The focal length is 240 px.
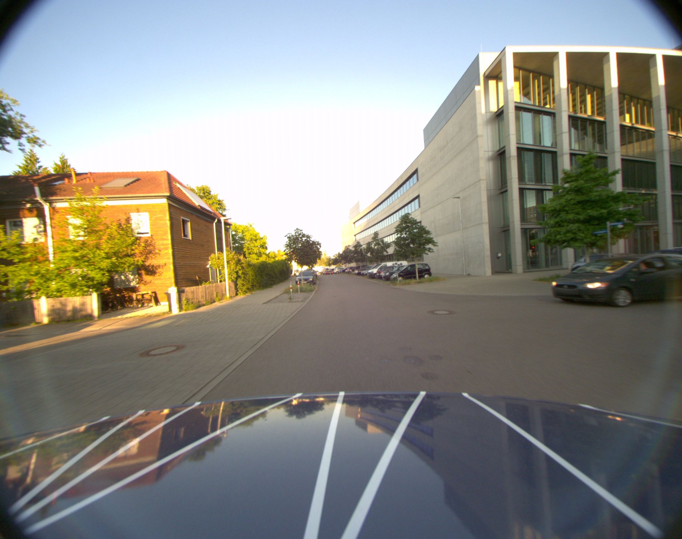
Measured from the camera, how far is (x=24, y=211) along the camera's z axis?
12.6 m

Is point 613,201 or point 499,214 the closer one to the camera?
point 613,201

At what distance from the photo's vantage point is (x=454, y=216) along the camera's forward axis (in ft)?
76.5

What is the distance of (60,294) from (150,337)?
6.88 metres

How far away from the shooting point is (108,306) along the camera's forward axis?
39.7ft

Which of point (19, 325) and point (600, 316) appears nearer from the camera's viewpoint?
point (600, 316)

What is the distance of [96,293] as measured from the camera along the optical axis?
1084 centimetres

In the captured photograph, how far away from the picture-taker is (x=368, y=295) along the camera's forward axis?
13637mm

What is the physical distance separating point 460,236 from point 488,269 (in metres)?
4.64

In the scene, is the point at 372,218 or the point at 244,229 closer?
the point at 244,229

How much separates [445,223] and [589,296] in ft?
63.4

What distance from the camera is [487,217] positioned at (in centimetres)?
1900

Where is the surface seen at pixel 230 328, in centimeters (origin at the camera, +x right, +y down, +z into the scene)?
(-346, 174, 740)

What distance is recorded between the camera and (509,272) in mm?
20245

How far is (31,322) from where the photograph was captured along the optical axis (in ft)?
30.2

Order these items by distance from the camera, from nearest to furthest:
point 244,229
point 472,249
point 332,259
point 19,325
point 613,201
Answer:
1. point 19,325
2. point 613,201
3. point 472,249
4. point 244,229
5. point 332,259

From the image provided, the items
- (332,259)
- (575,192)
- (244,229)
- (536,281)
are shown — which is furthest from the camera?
(332,259)

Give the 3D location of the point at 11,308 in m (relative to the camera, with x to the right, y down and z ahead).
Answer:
(-12.67, 1.37, 9.16)

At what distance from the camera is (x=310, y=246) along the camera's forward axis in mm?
19324

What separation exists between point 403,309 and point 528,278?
41.1 ft

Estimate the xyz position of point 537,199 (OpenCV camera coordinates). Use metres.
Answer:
(17.36, -6.46, 21.28)

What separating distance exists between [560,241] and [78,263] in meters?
21.6

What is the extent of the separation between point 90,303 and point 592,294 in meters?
17.5
